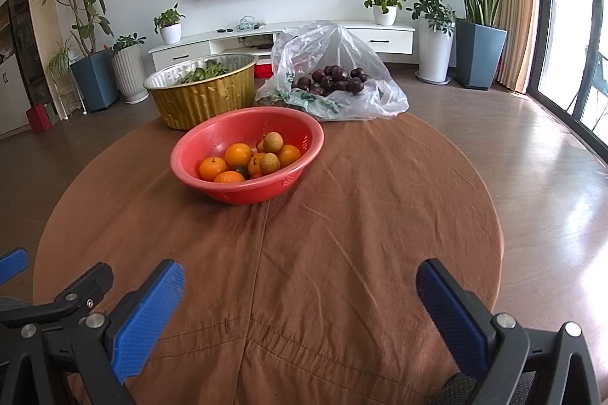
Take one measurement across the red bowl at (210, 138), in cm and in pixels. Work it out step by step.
True span ~ 17.8 cm
Edges: (175, 174), (323, 137)
Span in pixels = sqrt((323 - 175)**2 + (174 - 137)**2) = 153 px
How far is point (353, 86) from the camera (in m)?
0.489
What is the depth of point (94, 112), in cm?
213.4
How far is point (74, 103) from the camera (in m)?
2.152
